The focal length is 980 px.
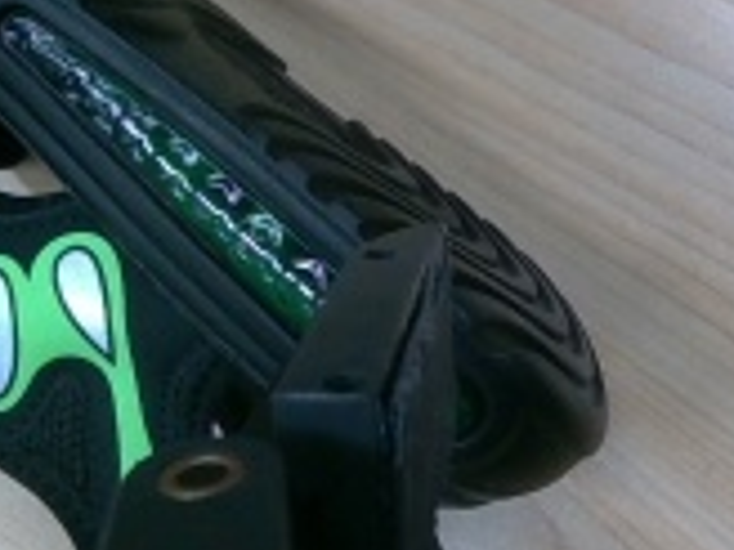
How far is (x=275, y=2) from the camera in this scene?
8.84 inches

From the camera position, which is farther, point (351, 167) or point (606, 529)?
point (606, 529)

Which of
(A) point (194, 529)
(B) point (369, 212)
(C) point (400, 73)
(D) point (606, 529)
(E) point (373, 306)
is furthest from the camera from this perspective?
(C) point (400, 73)

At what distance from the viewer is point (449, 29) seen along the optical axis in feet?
0.698

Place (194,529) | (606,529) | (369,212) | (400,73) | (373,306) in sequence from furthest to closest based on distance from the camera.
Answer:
1. (400,73)
2. (606,529)
3. (369,212)
4. (373,306)
5. (194,529)

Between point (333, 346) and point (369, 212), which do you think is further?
point (369, 212)

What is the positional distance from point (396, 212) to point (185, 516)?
0.251 feet

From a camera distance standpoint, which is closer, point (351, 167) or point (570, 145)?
point (351, 167)

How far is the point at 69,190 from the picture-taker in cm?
15.2

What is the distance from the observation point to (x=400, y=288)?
0.090 m

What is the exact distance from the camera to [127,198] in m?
0.147

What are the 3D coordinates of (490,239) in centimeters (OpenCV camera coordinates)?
(2.3, -0.7, 17.9)

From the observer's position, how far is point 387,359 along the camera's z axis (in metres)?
0.077

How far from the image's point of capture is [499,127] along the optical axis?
0.207 metres

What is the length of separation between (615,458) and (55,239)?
0.111m

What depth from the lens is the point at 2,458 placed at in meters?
0.161

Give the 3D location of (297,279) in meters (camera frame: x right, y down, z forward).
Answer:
(-0.009, 0.000, 0.140)

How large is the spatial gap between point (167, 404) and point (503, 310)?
0.053 meters

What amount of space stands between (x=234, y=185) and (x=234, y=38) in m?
0.044

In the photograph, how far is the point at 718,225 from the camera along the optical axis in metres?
0.193

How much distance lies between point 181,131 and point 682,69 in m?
0.110

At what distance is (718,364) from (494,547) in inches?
2.30

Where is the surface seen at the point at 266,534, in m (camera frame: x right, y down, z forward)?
(-0.006, 0.016, 0.065)
